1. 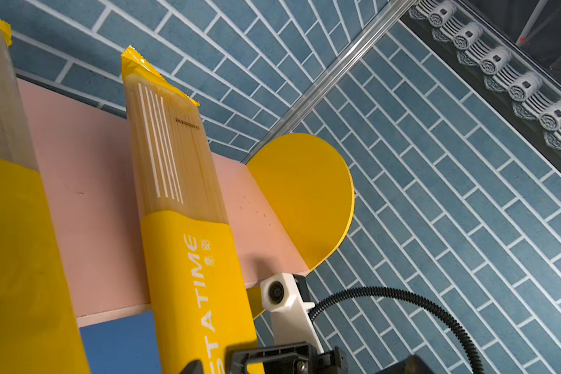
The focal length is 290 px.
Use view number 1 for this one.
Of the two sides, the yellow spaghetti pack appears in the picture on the left.
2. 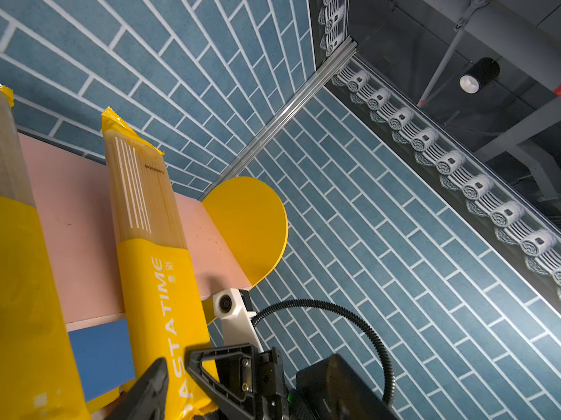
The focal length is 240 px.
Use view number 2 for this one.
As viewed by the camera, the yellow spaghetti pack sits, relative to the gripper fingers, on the left.
